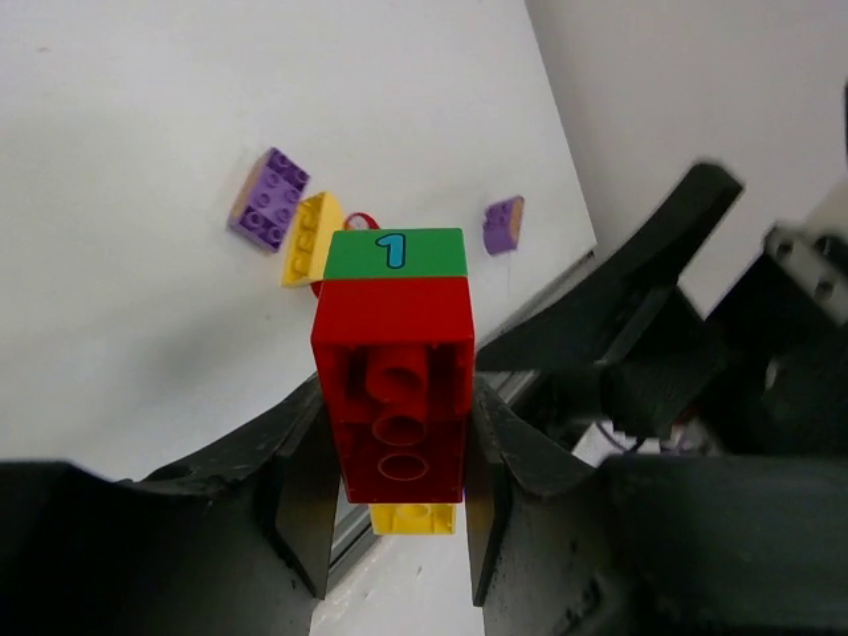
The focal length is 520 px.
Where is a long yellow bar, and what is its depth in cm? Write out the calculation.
Location: (414, 517)
Edges: (370, 519), (455, 519)
Apparent span = 455 - 370 = 85 px
Actual span ~ 3.0 cm
Distance = focal length * actual span / apparent span = 520 * 3.0 / 85 = 18.4 cm
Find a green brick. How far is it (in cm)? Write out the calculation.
Location: (398, 252)
Edges: (328, 255), (463, 252)
Apparent span = sqrt((463 - 328)**2 + (255 - 252)**2) = 135 px
Actual span ~ 3.1 cm
Distance = focal length * actual span / apparent span = 520 * 3.1 / 135 = 11.9 cm
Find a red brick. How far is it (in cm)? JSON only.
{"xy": [394, 398], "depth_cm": 10.8}
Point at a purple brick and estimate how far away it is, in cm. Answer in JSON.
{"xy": [269, 198], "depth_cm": 32.1}
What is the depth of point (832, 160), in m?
0.595
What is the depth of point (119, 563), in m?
0.044
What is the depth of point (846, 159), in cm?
58.3
